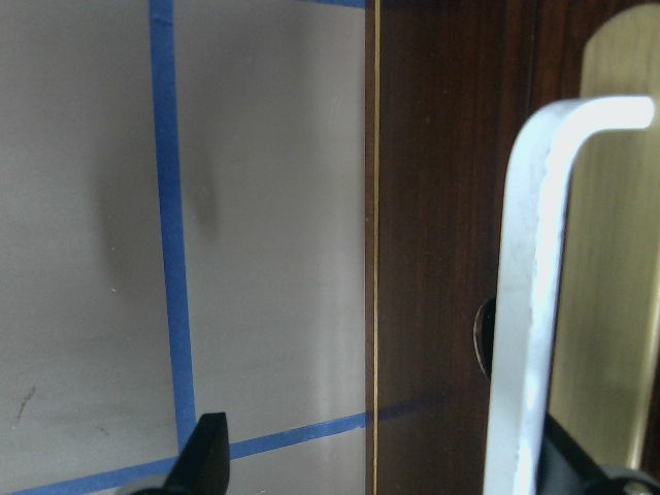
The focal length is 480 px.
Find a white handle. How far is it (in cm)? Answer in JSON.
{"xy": [551, 138], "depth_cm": 10.6}
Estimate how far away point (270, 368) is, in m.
0.266
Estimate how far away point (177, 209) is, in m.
0.229
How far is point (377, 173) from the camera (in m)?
0.249
